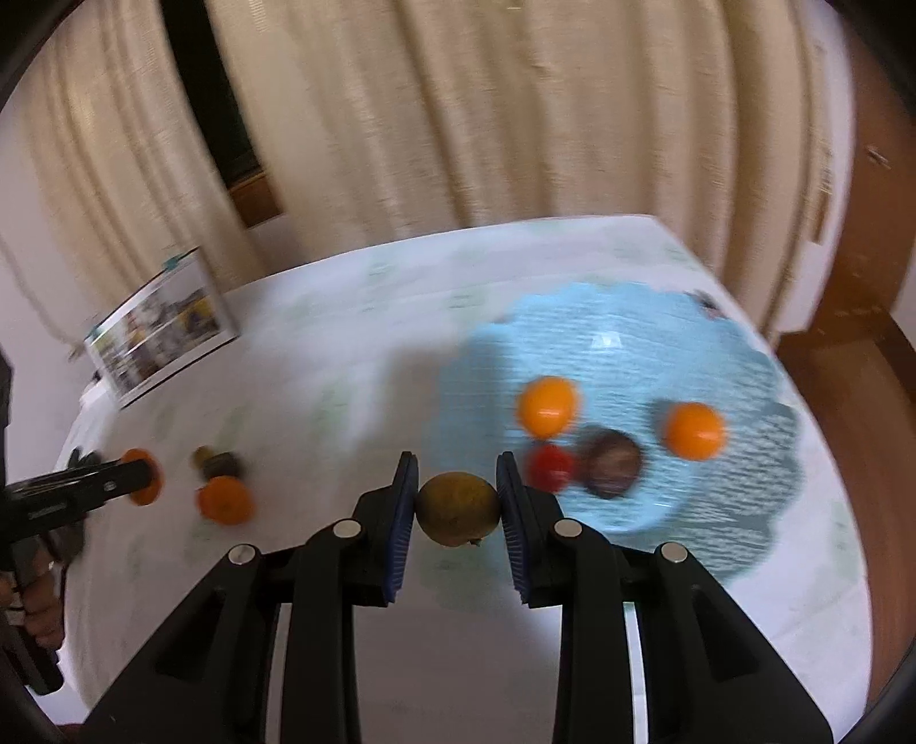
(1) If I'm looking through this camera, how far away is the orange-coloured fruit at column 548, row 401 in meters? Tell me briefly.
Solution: Close to 0.203 metres.
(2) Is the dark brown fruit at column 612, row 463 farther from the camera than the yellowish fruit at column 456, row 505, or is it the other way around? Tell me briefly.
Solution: That would be the dark brown fruit.
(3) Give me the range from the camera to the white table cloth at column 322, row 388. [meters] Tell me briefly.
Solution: Roughly 0.309 metres from the viewpoint.
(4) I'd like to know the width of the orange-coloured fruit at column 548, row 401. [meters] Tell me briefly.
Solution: Around 0.037 metres, I'd say.
